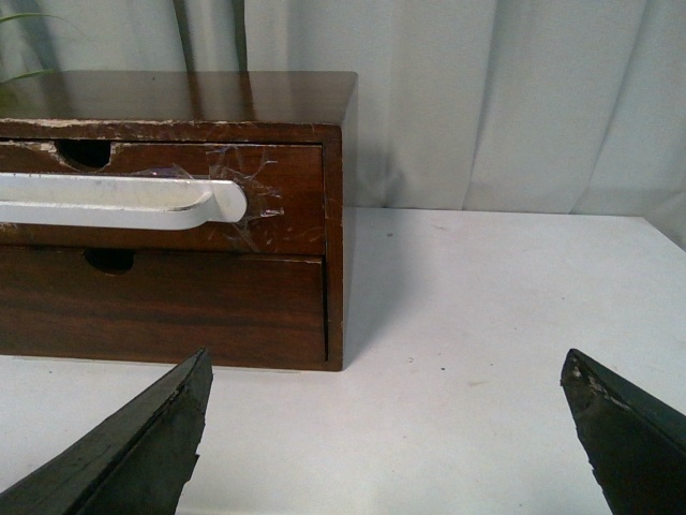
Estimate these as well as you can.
(1) Not the pixel distance, the real one: how far is the drawer @ x=291, y=205 from the point @ x=482, y=97?
Solution: 15.7 inches
(2) Check: the point @ x=482, y=97 nearer than 11 inches to camera? (yes/no)
Solution: no
(3) Can you tell me whether the surface at x=590, y=159 or the drawer @ x=291, y=205 is closer to the camera?
Solution: the drawer @ x=291, y=205
(4) how far away is the surface at x=523, y=453 from the camera in this shot
Solution: 12.1 inches
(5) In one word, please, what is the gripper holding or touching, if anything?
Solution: Nothing
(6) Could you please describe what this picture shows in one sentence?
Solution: A dark brown chest with two drawers, the upper one with a white handle taped to it, stands on a white surface in front of pale curtains, with two dark gripper fingers in the foreground.
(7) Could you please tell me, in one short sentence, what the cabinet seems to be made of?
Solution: It seems to be made of wood.
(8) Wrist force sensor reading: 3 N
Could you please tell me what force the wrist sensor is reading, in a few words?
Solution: It reads 3 N.
